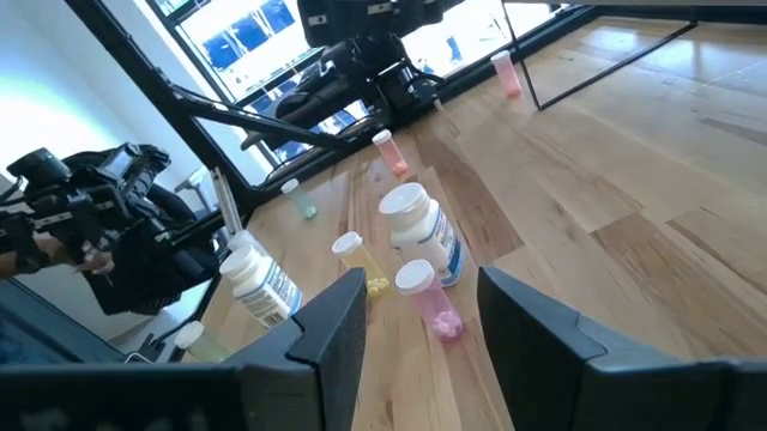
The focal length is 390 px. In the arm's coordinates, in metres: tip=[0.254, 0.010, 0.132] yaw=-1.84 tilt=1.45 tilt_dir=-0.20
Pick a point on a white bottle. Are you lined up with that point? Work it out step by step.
White bottle: at (424, 240)
Spot straight below the gripper: below the image
Offset right in the image ~ -0.028 m
Offset up in the image ~ 0.159 m
Image right, in the arm's axes = (cos(yaw), sin(yaw)) = (cos(-1.84), sin(-1.84)) = (-0.266, -0.964)
Image up, in the arm's axes = (-sin(yaw), cos(yaw)) = (0.964, -0.266)
Move = offset right * image right + offset up * image up = -0.028 * (-0.266, -0.964) + 0.159 * (0.964, -0.266) = (0.161, -0.015) m
Target = tip + move = (0.254, 0.010) + (0.161, -0.015) = (0.415, -0.005) m
Distance to move = sqrt(0.161**2 + (-0.015)**2) = 0.162 m
Lined up (within 0.02 m)? 0.162 >= 0.02, so no
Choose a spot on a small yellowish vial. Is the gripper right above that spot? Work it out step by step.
Small yellowish vial: at (350, 250)
Spot straight below the gripper: below the image
Offset right in the image ~ -0.097 m
Offset up in the image ~ 0.192 m
Image right, in the arm's axes = (cos(yaw), sin(yaw)) = (cos(-1.84), sin(-1.84)) = (-0.266, -0.964)
Image up, in the arm's axes = (-sin(yaw), cos(yaw)) = (0.964, -0.266)
Move = offset right * image right + offset up * image up = -0.097 * (-0.266, -0.964) + 0.192 * (0.964, -0.266) = (0.211, 0.042) m
Target = tip + move = (0.254, 0.010) + (0.211, 0.042) = (0.465, 0.052) m
Distance to move = sqrt(0.211**2 + 0.042**2) = 0.215 m
Lined up (within 0.02 m)? 0.215 >= 0.02, so no
